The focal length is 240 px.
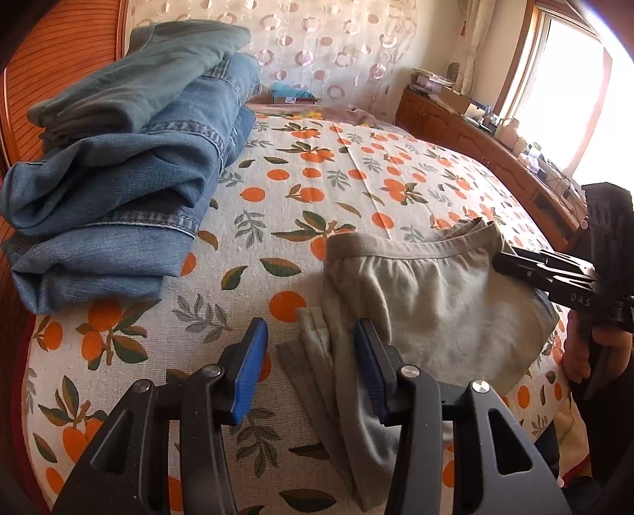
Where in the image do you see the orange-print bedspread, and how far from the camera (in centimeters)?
[317, 190], 21.7 centimeters

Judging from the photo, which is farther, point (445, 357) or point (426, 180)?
point (426, 180)

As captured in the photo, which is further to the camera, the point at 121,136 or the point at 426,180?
the point at 426,180

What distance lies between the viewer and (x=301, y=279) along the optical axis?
154mm

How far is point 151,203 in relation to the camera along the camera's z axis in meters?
0.115

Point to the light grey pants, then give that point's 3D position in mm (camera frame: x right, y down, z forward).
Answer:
(432,301), at (73, 22, 133)

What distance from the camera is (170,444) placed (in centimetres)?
8.0

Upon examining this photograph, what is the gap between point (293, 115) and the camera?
1058 millimetres

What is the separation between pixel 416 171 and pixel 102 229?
34.2 centimetres

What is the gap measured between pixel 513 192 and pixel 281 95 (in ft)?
5.670

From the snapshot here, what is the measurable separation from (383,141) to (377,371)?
1.185 ft

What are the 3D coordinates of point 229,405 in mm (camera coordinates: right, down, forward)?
(-25, 44, 64)

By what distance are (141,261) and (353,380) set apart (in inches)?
4.88

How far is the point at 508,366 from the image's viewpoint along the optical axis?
0.372 feet

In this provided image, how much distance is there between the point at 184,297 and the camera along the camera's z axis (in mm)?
131

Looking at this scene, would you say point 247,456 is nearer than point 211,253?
Yes

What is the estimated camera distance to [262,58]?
133.8cm

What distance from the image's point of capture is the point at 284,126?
0.306 m

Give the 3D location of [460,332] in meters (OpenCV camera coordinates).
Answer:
(0.095, 0.043, 0.130)
